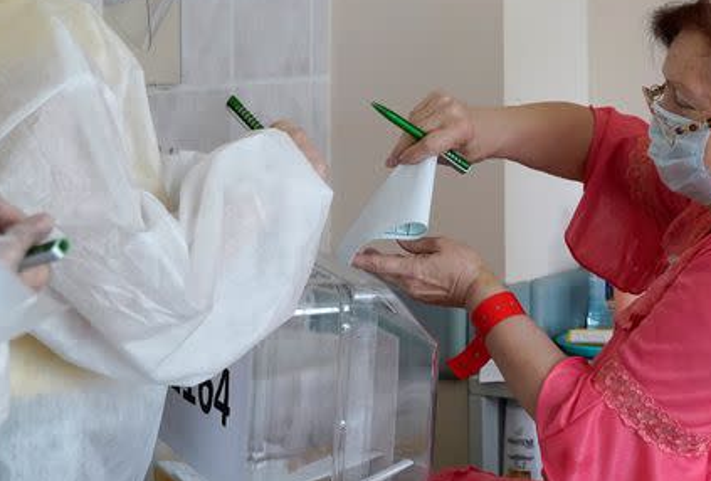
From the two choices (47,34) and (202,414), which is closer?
(47,34)

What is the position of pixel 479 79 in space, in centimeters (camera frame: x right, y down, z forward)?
(21, -27, 250)

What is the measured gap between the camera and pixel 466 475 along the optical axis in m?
2.07

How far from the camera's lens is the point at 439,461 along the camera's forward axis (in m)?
2.65

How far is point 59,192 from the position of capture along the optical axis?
1387 millimetres

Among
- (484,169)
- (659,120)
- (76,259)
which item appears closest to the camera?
(76,259)

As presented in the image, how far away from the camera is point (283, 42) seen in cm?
260

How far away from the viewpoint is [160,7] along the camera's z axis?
186 cm

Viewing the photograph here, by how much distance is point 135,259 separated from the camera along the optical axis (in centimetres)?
139

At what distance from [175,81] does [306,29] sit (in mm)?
334

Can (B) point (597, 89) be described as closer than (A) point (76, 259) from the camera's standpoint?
No

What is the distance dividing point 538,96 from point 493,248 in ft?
0.91

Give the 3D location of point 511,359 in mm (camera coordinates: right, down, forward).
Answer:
(180, 136, 1710)

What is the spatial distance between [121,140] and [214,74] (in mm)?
1050

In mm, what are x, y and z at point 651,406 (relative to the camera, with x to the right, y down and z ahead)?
(323, 181, 1617)

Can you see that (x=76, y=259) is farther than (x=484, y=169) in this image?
No

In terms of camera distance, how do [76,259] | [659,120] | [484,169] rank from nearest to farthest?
[76,259], [659,120], [484,169]

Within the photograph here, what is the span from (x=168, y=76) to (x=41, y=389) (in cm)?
98

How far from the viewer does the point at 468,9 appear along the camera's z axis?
251 cm

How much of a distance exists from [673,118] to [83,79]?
70 cm

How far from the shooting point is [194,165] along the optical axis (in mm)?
1560

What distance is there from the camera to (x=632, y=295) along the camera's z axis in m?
2.27

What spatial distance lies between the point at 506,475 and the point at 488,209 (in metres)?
0.45
